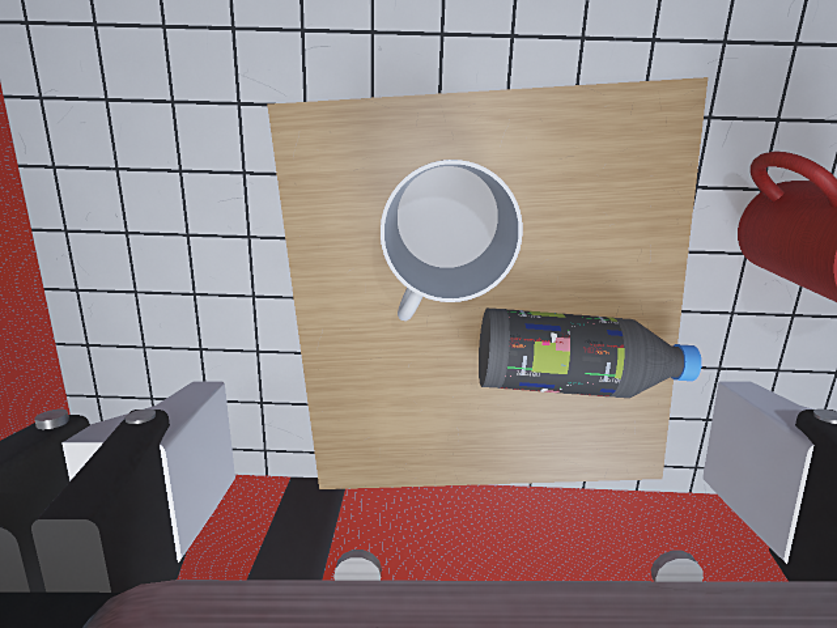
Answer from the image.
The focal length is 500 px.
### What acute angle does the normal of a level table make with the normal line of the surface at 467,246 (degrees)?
0 deg

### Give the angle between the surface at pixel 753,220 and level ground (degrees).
86 deg

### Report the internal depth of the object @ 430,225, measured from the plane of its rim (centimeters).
8.2 cm

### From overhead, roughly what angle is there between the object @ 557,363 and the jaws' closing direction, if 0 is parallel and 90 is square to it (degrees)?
4 deg

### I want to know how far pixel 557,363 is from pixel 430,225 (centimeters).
15.1 cm

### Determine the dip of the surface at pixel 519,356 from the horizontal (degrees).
12 deg

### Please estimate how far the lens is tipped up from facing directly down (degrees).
18 deg

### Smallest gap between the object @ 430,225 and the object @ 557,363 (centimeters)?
3.1 cm

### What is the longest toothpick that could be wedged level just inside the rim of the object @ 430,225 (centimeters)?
9.0 cm

